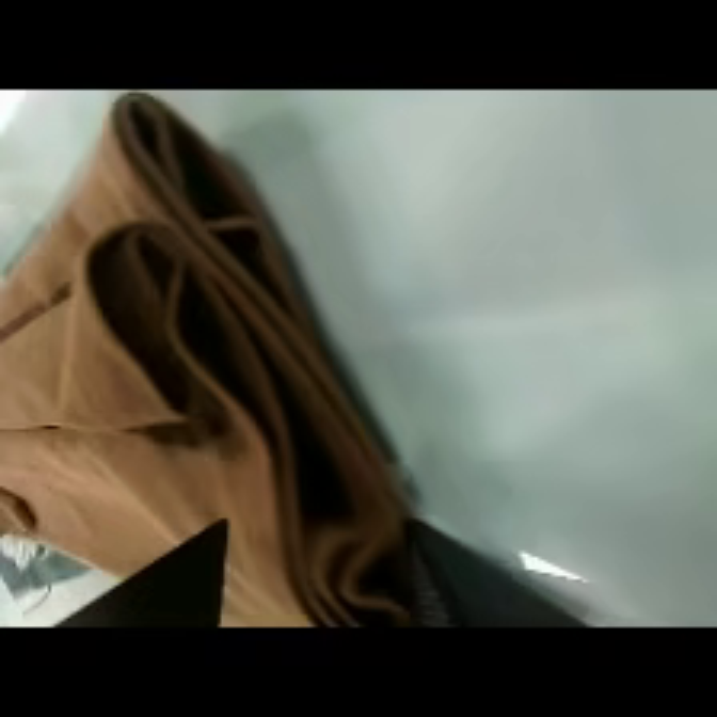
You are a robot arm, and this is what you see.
Depth-wise, the surface at (648, 536) exceeds the surface at (622, 155) by 3 cm.
The surface at (600, 203) sits 12 cm from the camera.
Of the surface at (446, 456) and the surface at (488, 120), the shallower in depth is the surface at (488, 120).
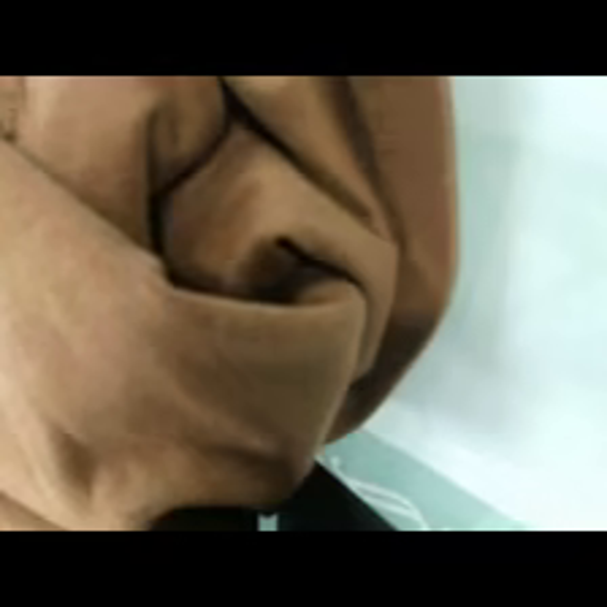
The surface at (521, 193) sits 12 cm from the camera.
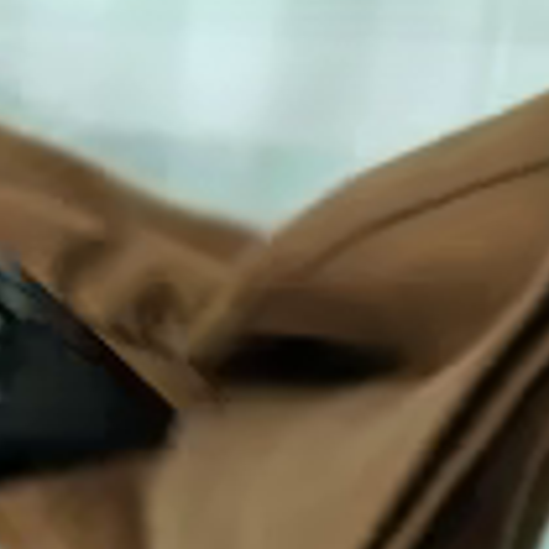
The surface at (300, 138) sits 48 cm from the camera.
